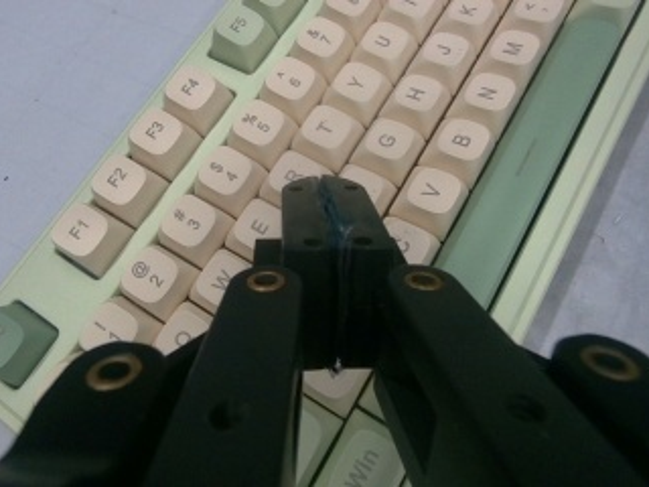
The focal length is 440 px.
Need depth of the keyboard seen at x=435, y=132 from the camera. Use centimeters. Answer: 14.0 cm.
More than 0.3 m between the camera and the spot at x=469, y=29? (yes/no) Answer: No.
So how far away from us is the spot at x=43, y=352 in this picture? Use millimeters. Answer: 122 mm.
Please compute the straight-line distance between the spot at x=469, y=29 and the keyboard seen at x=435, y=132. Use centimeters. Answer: 3.8 cm.
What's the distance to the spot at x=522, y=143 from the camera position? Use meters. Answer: 0.130 m.
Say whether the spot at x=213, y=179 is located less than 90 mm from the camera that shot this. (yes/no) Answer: No.
